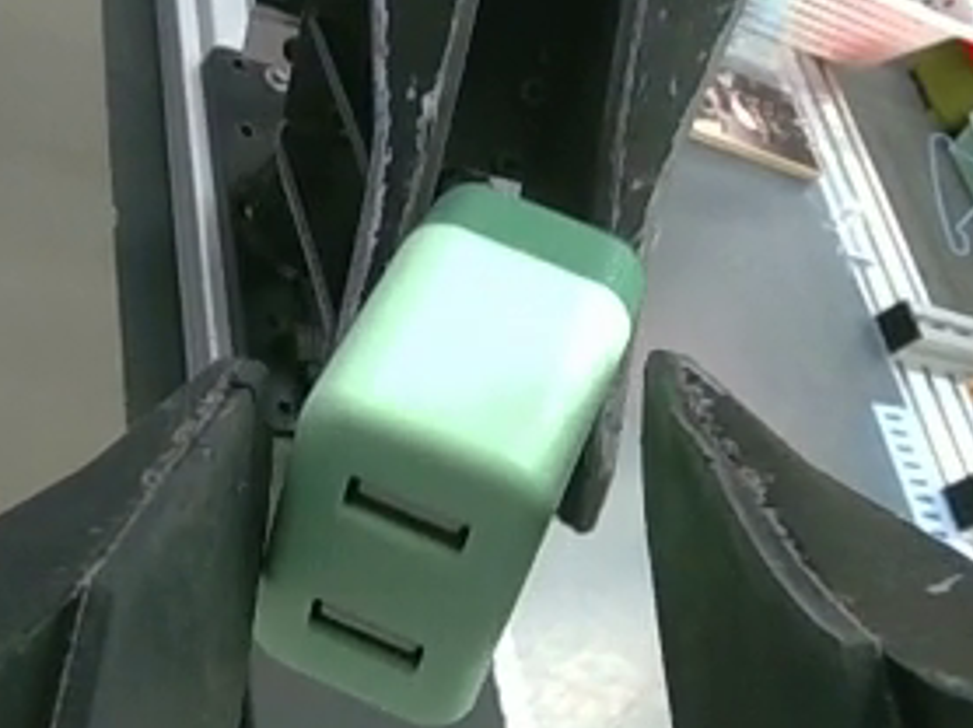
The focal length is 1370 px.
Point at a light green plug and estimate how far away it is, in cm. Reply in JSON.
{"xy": [467, 383], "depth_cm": 13.1}
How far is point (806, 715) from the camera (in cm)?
7.4
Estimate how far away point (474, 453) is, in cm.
12.5
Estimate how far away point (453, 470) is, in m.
0.13
